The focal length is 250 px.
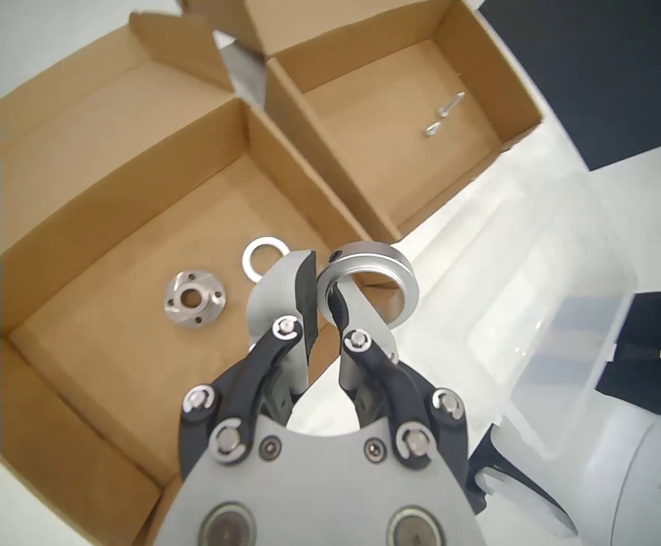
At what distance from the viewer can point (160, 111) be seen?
20.8 centimetres

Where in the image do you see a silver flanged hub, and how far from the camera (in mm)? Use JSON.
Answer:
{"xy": [177, 297], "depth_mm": 219}

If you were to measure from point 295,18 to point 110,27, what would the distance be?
1.034 feet

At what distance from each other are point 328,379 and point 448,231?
255 mm

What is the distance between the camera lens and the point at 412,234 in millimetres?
324

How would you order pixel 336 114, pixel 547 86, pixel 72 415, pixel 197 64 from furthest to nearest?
1. pixel 547 86
2. pixel 336 114
3. pixel 197 64
4. pixel 72 415

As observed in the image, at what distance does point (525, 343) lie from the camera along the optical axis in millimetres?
360

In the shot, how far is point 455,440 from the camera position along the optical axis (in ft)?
0.210

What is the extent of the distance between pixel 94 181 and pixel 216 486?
0.750 ft

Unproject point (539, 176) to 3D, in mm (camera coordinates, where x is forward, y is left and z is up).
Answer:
(408, -380, 175)

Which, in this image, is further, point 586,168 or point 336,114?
point 586,168

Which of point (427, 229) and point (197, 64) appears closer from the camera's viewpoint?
point (197, 64)

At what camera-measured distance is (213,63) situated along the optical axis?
20.4cm

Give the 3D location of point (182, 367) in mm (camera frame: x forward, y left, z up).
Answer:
(234, 136, -88)

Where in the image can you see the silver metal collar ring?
(372, 253)

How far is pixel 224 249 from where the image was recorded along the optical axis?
255mm

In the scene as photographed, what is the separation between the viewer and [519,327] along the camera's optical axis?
1.180 ft

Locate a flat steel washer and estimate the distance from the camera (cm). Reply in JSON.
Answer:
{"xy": [247, 259], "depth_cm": 24.8}

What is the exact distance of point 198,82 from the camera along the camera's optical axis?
0.745ft

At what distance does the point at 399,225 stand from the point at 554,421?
0.296m
